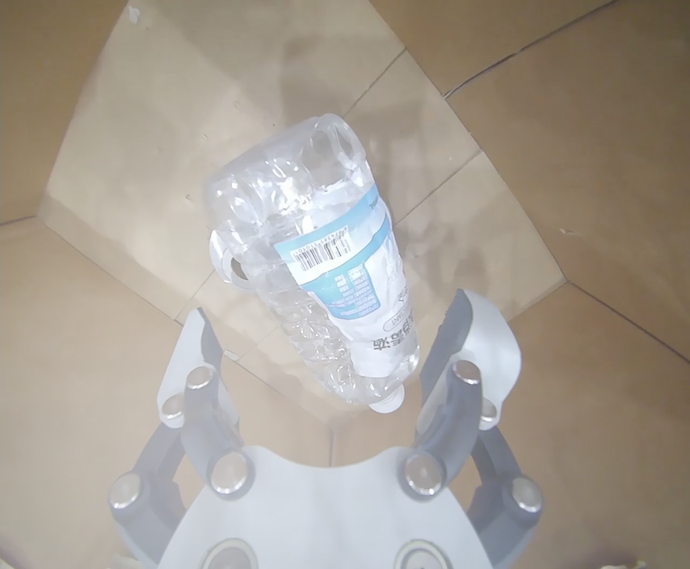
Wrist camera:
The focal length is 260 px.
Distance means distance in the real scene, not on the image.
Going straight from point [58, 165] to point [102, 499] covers eight inches.
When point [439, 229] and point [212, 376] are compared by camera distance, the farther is point [439, 229].
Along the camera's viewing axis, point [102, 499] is four inches out.
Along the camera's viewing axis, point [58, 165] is six inches out.
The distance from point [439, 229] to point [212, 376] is six inches.
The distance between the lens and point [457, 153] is six inches.
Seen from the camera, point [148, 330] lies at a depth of seven inches.
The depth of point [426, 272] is seven inches.
